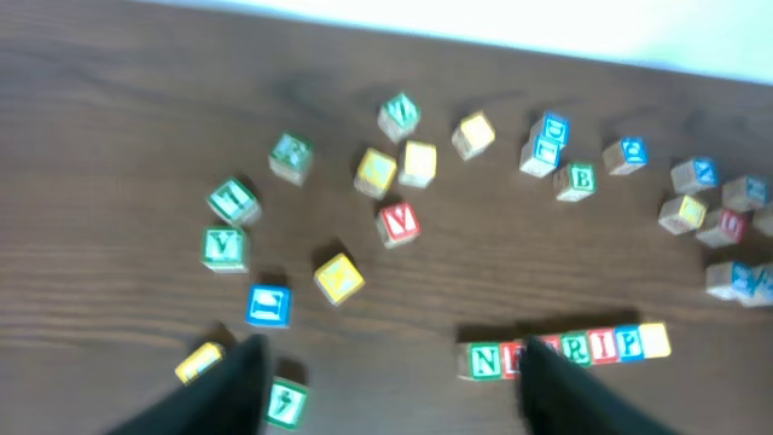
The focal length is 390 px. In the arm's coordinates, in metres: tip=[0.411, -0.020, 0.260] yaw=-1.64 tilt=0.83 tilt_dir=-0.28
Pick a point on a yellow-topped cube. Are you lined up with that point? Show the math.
Yellow-topped cube: pixel (339, 279)
Spot straight below the gripper: (316, 358)
Offset right in the image: about 0.013 m
Offset up in the image: about 0.063 m
Image right, in the arm's axes = (cos(yaw), sin(yaw)) = (cos(-1.64), sin(-1.64)) = (-0.069, -0.998)
Image up, in the arm's axes = (-sin(yaw), cos(yaw)) = (0.998, -0.069)
Move = offset right * image right + offset up * image up = 0.013 * (-0.069, -0.998) + 0.063 * (0.998, -0.069) = (0.062, -0.017) m
Target = tip + move = (0.411, -0.020) + (0.062, -0.017) = (0.473, -0.037) m
Distance to move = sqrt(0.062^2 + (-0.017)^2) = 0.064 m
Lined up (within 0.02 m)? 0.064 >= 0.02, so no
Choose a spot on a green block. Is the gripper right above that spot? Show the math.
Green block: pixel (224, 243)
Spot straight below the gripper: (316, 358)
Offset right in the image: about -0.083 m
Offset up in the image: about 0.087 m
Image right, in the arm's axes = (cos(yaw), sin(yaw)) = (cos(-1.64), sin(-1.64)) = (-0.069, -0.998)
Image up, in the arm's axes = (-sin(yaw), cos(yaw)) = (0.998, -0.069)
Move = offset right * image right + offset up * image up = -0.083 * (-0.069, -0.998) + 0.087 * (0.998, -0.069) = (0.093, 0.077) m
Target = tip + move = (0.411, -0.020) + (0.093, 0.077) = (0.504, 0.057) m
Distance to move = sqrt(0.093^2 + 0.077^2) = 0.121 m
Lined up (within 0.02 m)? 0.121 >= 0.02, so no
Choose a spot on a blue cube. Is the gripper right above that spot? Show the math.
Blue cube: pixel (269, 302)
Spot straight below the gripper: (316, 358)
Offset right in the image: about -0.042 m
Offset up in the image: about 0.041 m
Image right, in the arm's axes = (cos(yaw), sin(yaw)) = (cos(-1.64), sin(-1.64)) = (-0.069, -0.998)
Image up, in the arm's axes = (-sin(yaw), cos(yaw)) = (0.998, -0.069)
Move = offset right * image right + offset up * image up = -0.042 * (-0.069, -0.998) + 0.041 * (0.998, -0.069) = (0.044, 0.039) m
Target = tip + move = (0.411, -0.020) + (0.044, 0.039) = (0.455, 0.019) m
Distance to move = sqrt(0.044^2 + 0.039^2) = 0.059 m
Lined up (within 0.02 m)? 0.059 >= 0.02, so no
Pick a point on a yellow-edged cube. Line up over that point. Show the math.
Yellow-edged cube: pixel (474, 137)
Spot straight below the gripper: (316, 358)
Offset right in the image: about 0.142 m
Offset up in the image: about 0.217 m
Image right, in the arm's axes = (cos(yaw), sin(yaw)) = (cos(-1.64), sin(-1.64)) = (-0.069, -0.998)
Image up, in the arm's axes = (-sin(yaw), cos(yaw)) = (0.998, -0.069)
Move = offset right * image right + offset up * image up = 0.142 * (-0.069, -0.998) + 0.217 * (0.998, -0.069) = (0.207, -0.157) m
Target = tip + move = (0.411, -0.020) + (0.207, -0.157) = (0.618, -0.177) m
Distance to move = sqrt(0.207^2 + (-0.157)^2) = 0.260 m
Already lined up (within 0.02 m)? 0.260 >= 0.02, so no
